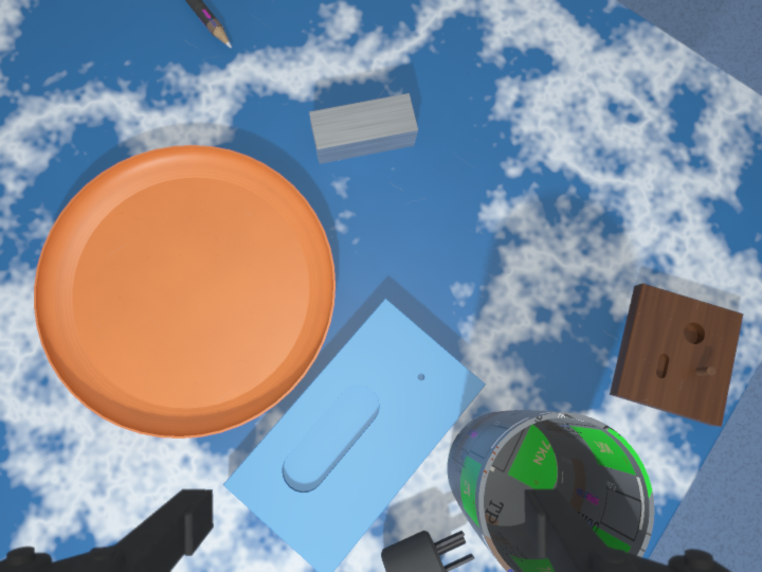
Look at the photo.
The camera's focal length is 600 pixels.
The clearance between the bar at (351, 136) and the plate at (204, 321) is 2.4 cm.
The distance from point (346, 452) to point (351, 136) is 18.0 cm.
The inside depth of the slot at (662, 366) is 0.4 cm.
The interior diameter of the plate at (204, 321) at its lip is 16.5 cm.
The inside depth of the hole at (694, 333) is 0.8 cm.
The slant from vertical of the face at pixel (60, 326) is 65°.
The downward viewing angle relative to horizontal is 80°.
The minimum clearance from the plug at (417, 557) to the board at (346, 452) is 1.3 cm.
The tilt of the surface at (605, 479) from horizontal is 88°.
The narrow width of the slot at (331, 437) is 2.3 cm.
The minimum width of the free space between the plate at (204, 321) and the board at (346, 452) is 0.5 cm.
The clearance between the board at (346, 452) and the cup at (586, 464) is 0.7 cm.
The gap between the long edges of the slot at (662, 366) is 0.6 cm.
